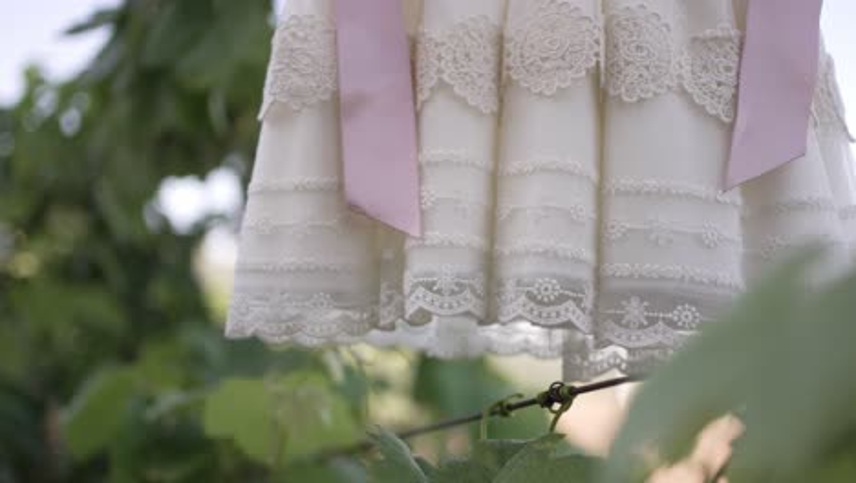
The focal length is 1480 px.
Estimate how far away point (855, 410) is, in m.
0.508
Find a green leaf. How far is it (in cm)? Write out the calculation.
Location: (280, 416)
Edge pixels: (205, 412), (355, 423)
Size in pixels = √((355 − 205)² + (423 − 412)²) = 150 px
Real size ≈ 12.4 cm
Depth = focal length × real size / size in pixels = 1480 × 12.4 / 150 = 122.3 cm
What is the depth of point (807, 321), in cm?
51.4
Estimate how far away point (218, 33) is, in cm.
135.3
